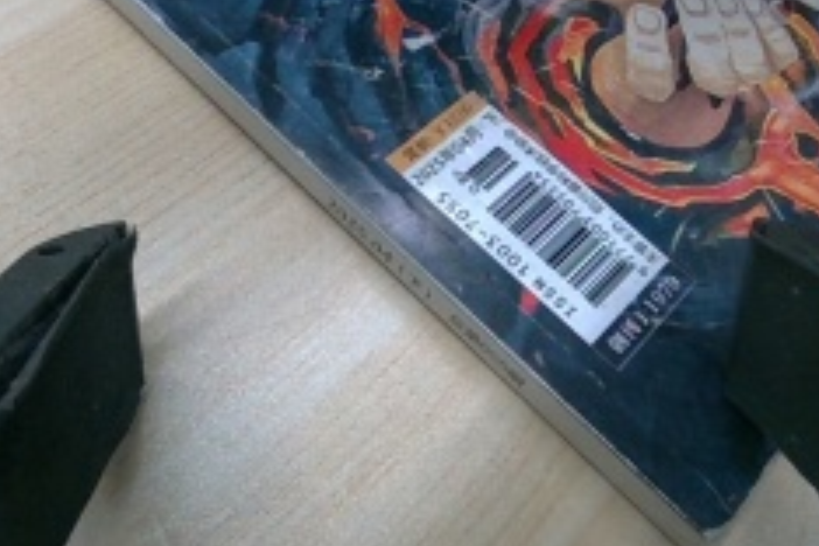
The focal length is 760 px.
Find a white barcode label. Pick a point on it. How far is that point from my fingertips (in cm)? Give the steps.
Where the fingertips would meet: pixel (443, 253), depth ~ 11.2 cm
White barcode label: pixel (484, 173), depth ~ 11.5 cm
Forward = object depth - fingertip depth = 11.5 - 11.2 = 0.3 cm
Right of the fingertips ~ 0.7 cm
Down from the fingertips ~ -1.2 cm
Straight-line distance = sqrt(forward**2 + right**2 + down**2) = sqrt(0.3**2 + 0.7**2 + (-1.2)**2) = 1.4 cm
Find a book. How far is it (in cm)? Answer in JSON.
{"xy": [603, 26], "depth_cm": 13.2}
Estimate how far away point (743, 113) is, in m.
0.125
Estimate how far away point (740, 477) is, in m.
0.097
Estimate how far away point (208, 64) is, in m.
0.122
